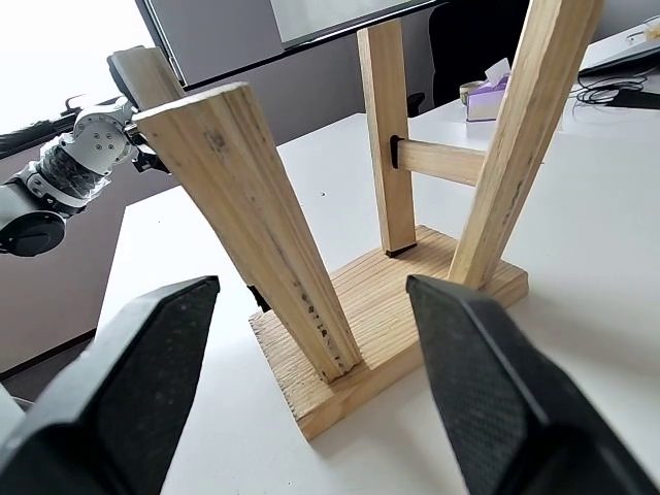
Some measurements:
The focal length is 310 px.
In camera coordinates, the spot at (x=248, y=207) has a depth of 0.13 m.
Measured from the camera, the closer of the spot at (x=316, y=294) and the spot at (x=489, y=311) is the spot at (x=489, y=311).
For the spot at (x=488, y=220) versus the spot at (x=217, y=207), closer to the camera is the spot at (x=217, y=207).
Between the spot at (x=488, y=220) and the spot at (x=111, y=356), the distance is 0.22 m.
